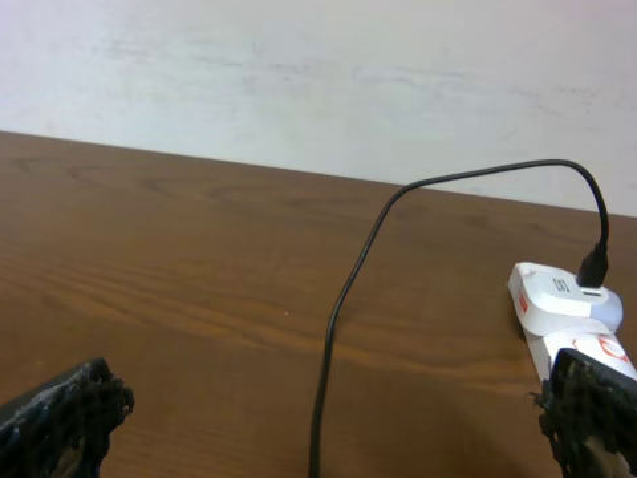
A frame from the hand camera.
How far does pixel (185,85) lie from the point of view of this shot (cm)? Roughly is fine.
=> 61
Pixel (483,165) is it farther from camera than pixel (584,364)? True or false?
=> True.
Could you estimate how far pixel (489,296) is from the camera (cm)? Roughly is fine.
=> 38
Give the depth of pixel (143,398) relative to the camera. Report lengths in cm. Roughly is fine.
=> 28
What is the true 3D distance from pixel (489,296) to pixel (185,85) (cm)? Roughly is fine.
=> 49
Range to pixel (150,71) (cm)? Roughly is fine.
=> 61
Estimate depth: pixel (80,63). Report lengths in cm. Roughly is fine.
=> 62
